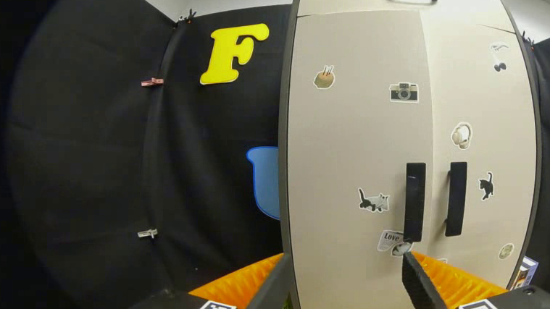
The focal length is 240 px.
Prompt: Which one's nearer, the spot at (x=509, y=23) or the spot at (x=225, y=46)?
Response: The spot at (x=509, y=23).

Prompt: Out of the spot at (x=209, y=160) and the spot at (x=483, y=35), which is closer in?
Response: The spot at (x=483, y=35).

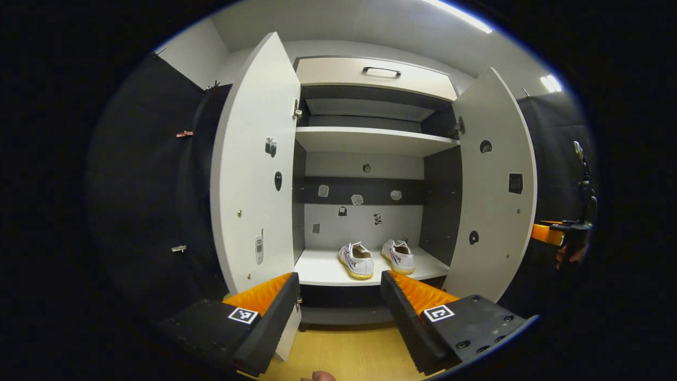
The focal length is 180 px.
Prompt: Which one's nearer, the spot at (x=356, y=161) or the dark handle located at (x=398, y=73)?
Response: The dark handle located at (x=398, y=73).

Prompt: Out of the spot at (x=303, y=281) and the shoe cabinet located at (x=371, y=141), which is closer in?
Response: The spot at (x=303, y=281).

